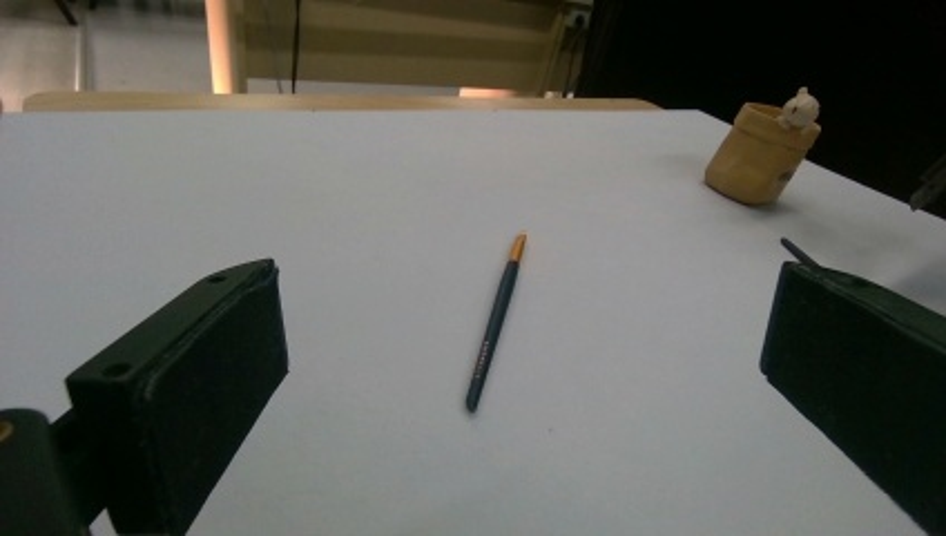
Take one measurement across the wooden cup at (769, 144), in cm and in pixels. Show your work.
True size ≈ 6.8 cm
Edge pixels: (735, 124), (800, 164)
Size in the image = √((800 − 735)² + (164 − 124)²) = 76 px
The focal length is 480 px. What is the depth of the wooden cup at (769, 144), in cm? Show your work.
Distance from the camera = focal length × true size / size in the image = 480 × 6.8 / 76 = 42.9 cm
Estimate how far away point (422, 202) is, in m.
0.320
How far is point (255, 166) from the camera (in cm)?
31.2
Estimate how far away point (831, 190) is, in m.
0.539
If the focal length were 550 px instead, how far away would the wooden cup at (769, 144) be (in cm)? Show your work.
Distance from the camera = focal length × true size / size in the image = 550 × 6.8 / 76 = 49.2 cm
